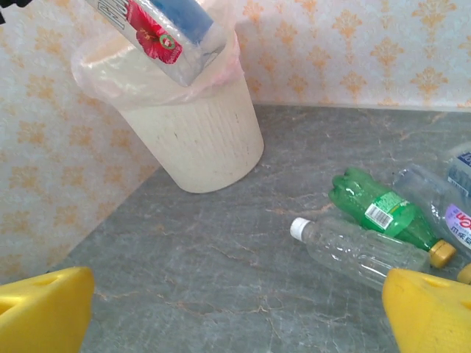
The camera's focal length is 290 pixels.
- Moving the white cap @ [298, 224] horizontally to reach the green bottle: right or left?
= right
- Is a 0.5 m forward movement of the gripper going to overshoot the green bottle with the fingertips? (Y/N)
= Y.
